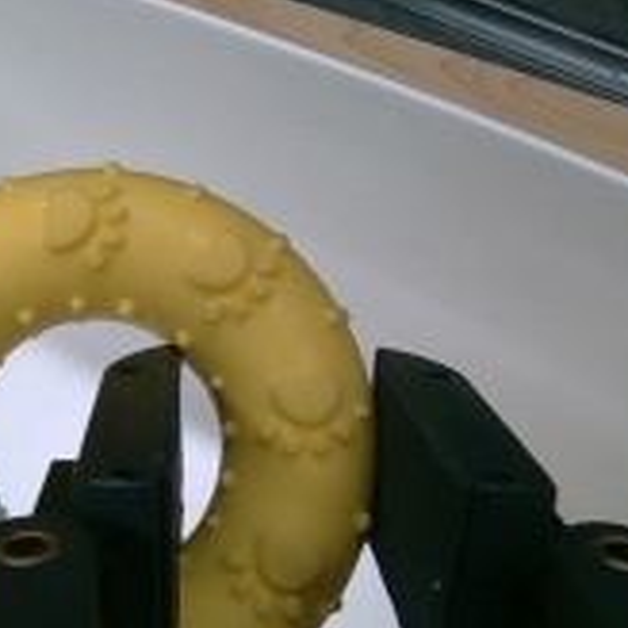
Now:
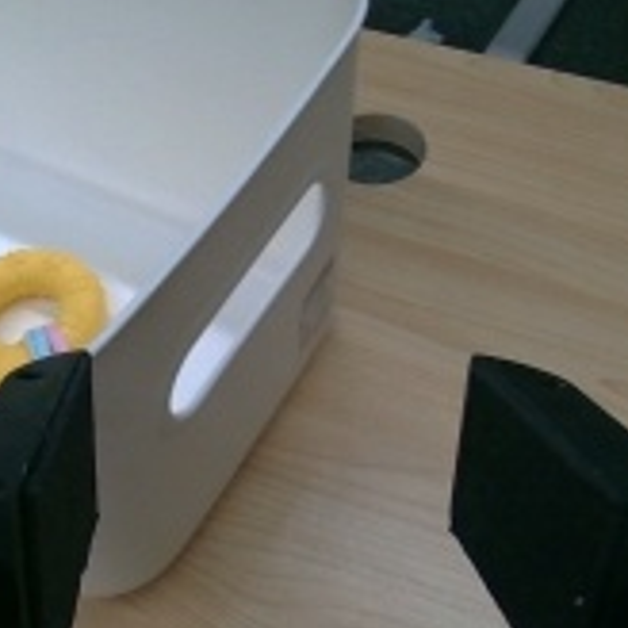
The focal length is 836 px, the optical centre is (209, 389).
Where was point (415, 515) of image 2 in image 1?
out of view
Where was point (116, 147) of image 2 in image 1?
hidden
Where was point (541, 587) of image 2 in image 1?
on the gripper
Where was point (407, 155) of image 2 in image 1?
out of view
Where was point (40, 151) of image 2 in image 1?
hidden
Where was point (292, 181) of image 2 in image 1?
out of view
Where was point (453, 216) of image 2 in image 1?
out of view
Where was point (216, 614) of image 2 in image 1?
out of view
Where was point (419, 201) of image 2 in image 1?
out of view
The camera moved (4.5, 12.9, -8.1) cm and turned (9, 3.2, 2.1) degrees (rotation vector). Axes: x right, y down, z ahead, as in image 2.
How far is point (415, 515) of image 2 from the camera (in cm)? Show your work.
In image 1: out of view, so can't triangulate
Depth ≈ 29.9 cm
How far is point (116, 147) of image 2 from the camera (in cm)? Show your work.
In image 1: hidden, so can't triangulate
Depth ≈ 37.2 cm
